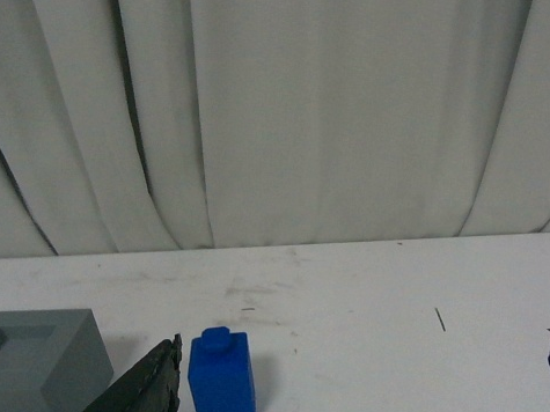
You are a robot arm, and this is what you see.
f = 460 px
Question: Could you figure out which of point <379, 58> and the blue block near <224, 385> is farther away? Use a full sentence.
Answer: Of point <379, 58> and the blue block near <224, 385>, the one farther from the camera is point <379, 58>.

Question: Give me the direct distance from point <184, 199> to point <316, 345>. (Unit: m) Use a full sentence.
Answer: The actual distance between point <184, 199> and point <316, 345> is close to 0.248 m.

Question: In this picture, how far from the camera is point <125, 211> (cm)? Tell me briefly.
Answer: The z-distance from the camera to point <125, 211> is 58.9 cm.

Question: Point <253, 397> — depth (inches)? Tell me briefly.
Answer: Measured from the camera, point <253, 397> is 14.1 in away.

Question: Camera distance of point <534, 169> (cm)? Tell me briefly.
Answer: From the lens, point <534, 169> is about 54.9 cm away.

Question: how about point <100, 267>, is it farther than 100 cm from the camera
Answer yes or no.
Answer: no

